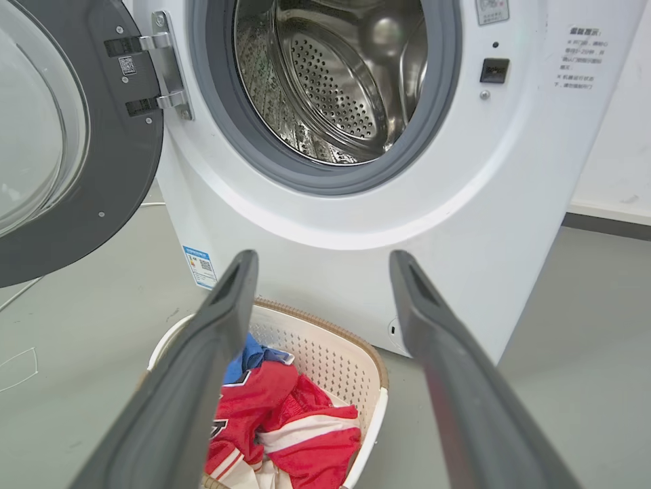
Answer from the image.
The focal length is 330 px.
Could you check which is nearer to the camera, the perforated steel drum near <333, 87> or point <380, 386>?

point <380, 386>

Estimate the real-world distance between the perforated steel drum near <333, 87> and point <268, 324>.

54.1 centimeters

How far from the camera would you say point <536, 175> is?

33.6 centimeters

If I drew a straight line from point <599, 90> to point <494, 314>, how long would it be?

28.6 centimeters

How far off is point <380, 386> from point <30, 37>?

56.6 centimeters

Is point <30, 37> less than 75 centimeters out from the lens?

yes

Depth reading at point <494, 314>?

45.6 centimeters

